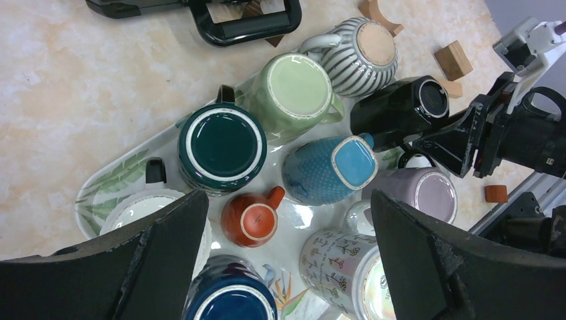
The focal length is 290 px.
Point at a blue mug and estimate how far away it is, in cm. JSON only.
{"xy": [331, 166], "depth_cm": 28.4}
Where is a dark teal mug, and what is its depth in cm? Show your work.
Location: (223, 143)
Opposite edges: (193, 113), (246, 184)
Apparent span = sqrt((246 - 193)^2 + (184 - 113)^2) = 89 px
Physical span ≈ 8.0 cm
Depth = focal length * physical span / apparent span = 290 * 8.0 / 89 = 26.1 cm
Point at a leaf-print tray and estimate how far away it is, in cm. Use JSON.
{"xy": [117, 181], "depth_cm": 30.6}
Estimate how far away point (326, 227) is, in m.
0.380
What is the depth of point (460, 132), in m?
0.316
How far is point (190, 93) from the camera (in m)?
0.352
